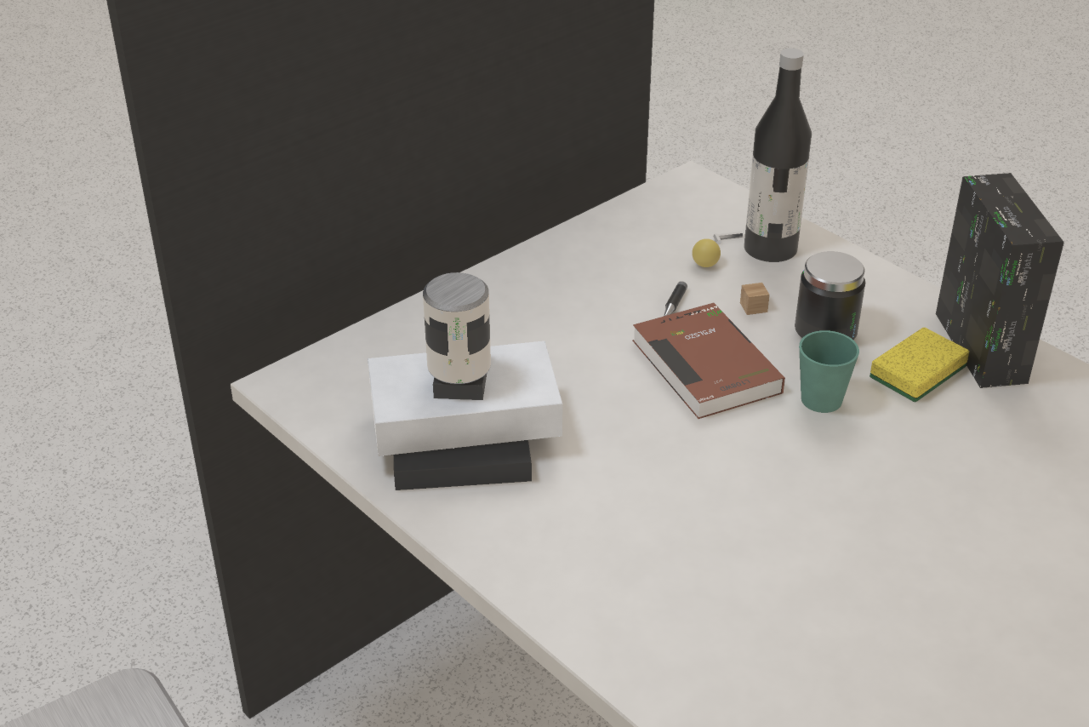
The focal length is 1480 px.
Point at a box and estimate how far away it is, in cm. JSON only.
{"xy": [998, 278], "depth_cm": 177.3}
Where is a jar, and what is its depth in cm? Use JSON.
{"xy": [830, 294], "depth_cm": 187.0}
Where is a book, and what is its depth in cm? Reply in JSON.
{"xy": [708, 360], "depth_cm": 186.0}
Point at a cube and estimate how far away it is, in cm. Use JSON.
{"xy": [755, 298], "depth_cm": 196.7}
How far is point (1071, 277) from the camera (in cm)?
337.1
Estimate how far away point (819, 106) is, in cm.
402.2
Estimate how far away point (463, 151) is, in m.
2.109
